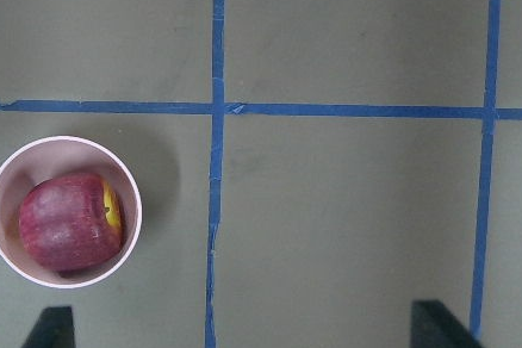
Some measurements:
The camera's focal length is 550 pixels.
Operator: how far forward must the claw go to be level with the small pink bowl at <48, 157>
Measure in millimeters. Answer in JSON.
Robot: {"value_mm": 305}
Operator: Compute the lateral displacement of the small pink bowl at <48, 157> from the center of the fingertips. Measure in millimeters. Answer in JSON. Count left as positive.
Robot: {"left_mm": 141}
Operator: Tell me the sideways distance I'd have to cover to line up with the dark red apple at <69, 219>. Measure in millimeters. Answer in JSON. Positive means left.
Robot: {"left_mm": 110}
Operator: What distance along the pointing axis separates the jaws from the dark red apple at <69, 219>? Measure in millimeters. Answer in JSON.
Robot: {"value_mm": 250}
